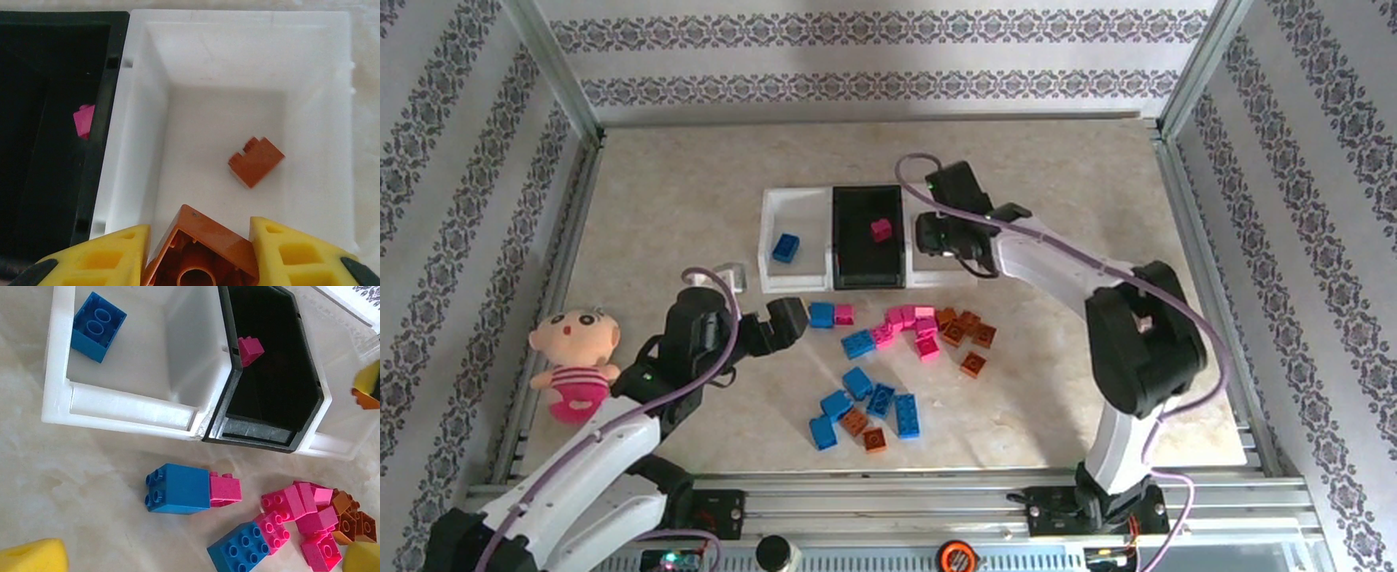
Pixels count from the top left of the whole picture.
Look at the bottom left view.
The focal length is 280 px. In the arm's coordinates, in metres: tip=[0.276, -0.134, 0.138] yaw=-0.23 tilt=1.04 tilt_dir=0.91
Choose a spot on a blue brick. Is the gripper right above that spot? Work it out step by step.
Blue brick: at (179, 488)
Where the gripper would land: (98, 569)
Error right in the picture: about 0.041 m
Error up in the picture: about 0.056 m
Picture right, in the arm's axes = (cos(yaw), sin(yaw)) = (cos(-0.23), sin(-0.23)) = (0.974, -0.228)
Picture up, in the arm's axes = (-sin(yaw), cos(yaw)) = (0.228, 0.974)
Move = error right * picture right + error up * picture up = 0.041 * (0.974, -0.228) + 0.056 * (0.228, 0.974) = (0.053, 0.045) m
Target = tip + move = (0.276, -0.134) + (0.053, 0.045) = (0.329, -0.089) m
Length of the move = sqrt(0.053^2 + 0.045^2) = 0.070 m
Lined up (within 0.02 m)? 0.070 >= 0.02, so no
